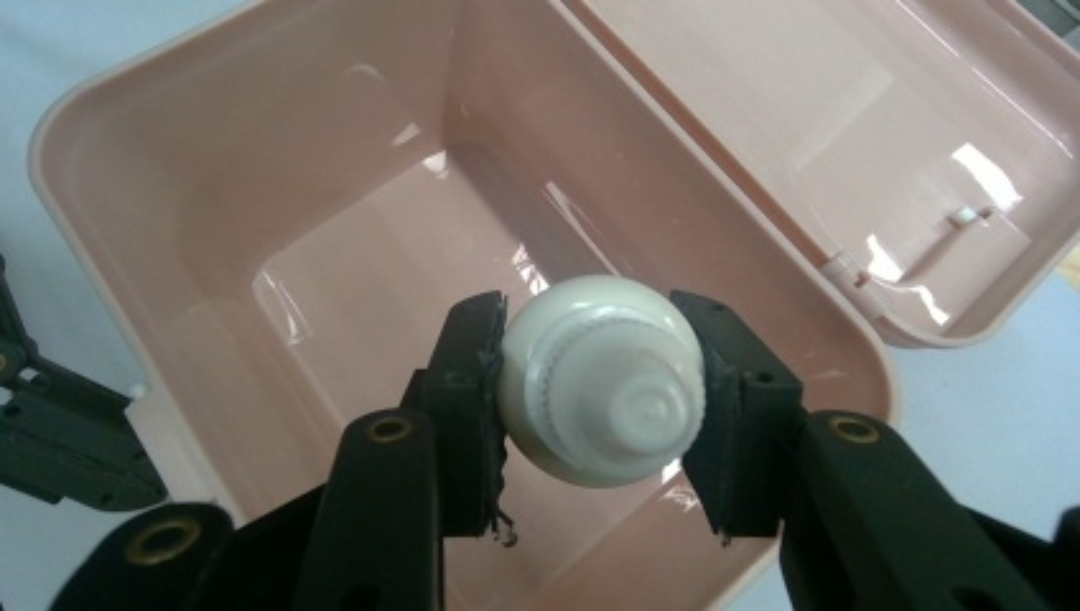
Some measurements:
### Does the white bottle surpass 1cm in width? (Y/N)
Y

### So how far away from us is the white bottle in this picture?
Its depth is about 7.4cm.

